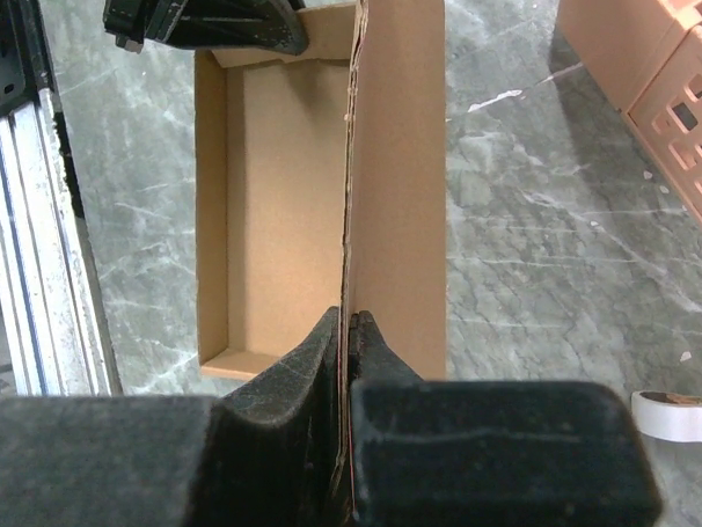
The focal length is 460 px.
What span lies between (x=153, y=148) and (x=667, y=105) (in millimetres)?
315

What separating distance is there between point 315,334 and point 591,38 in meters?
0.203

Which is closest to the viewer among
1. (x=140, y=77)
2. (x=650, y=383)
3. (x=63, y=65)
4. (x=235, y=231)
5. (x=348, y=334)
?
(x=348, y=334)

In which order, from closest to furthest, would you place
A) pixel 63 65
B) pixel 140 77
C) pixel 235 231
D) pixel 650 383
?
pixel 650 383 < pixel 235 231 < pixel 140 77 < pixel 63 65

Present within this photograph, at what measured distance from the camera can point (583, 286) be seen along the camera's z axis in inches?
9.28

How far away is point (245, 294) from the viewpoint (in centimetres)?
28.9

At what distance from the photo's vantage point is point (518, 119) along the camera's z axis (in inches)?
9.86

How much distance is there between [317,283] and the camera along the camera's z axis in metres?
0.275

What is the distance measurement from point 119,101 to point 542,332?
13.24 inches

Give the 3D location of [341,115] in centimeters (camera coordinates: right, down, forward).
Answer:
(-0.6, -8.8, 27.1)

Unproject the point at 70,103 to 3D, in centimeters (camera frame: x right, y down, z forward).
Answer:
(-22.1, -12.6, 36.3)

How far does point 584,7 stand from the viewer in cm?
20.5

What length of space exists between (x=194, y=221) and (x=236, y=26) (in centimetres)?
14.1

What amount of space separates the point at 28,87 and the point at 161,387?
0.864ft

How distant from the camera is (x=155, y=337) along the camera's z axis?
32.5 centimetres

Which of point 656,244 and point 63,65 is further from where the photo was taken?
point 63,65

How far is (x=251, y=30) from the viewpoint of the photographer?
225mm

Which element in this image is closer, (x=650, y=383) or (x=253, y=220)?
(x=650, y=383)

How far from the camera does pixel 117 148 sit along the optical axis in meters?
0.345

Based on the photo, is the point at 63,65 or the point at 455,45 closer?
the point at 455,45

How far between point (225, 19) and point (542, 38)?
0.170m

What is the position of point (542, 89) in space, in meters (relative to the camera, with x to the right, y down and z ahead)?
(0.106, -0.096, 0.247)

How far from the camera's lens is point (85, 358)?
345 mm
